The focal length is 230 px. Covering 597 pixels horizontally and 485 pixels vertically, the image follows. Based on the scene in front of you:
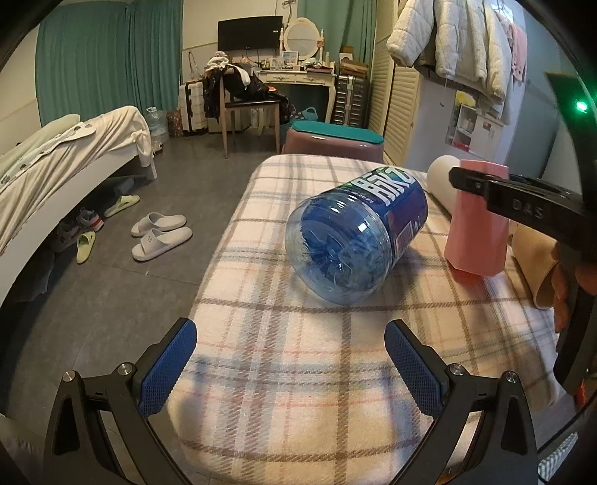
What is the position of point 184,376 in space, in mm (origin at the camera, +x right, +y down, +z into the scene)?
(-60, 69, 108)

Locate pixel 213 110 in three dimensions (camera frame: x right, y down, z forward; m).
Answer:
(-0.593, -1.121, 1.455)

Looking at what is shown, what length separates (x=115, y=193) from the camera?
1229 millimetres

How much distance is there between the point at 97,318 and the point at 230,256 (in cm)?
85.7

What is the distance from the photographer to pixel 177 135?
2.227 meters

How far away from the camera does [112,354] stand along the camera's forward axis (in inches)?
21.57

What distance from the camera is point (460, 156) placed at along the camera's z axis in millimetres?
937

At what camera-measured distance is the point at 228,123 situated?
1.911 meters

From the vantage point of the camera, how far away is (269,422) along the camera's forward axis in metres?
0.094

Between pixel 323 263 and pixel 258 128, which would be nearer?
pixel 323 263

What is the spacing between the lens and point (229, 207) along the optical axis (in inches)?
44.95

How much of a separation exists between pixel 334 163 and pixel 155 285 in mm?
770

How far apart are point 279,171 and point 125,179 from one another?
1.603 meters

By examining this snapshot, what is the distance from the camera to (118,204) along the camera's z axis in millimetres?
1093

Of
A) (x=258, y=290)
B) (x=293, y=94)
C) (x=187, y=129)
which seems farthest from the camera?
(x=187, y=129)

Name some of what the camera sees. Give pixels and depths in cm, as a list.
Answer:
- blue plastic bottle [358,239]: 11.7 cm
- pink cup [477,227]: 14.3 cm

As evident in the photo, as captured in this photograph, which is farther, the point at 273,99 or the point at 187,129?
the point at 187,129

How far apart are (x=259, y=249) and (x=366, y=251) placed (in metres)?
0.094
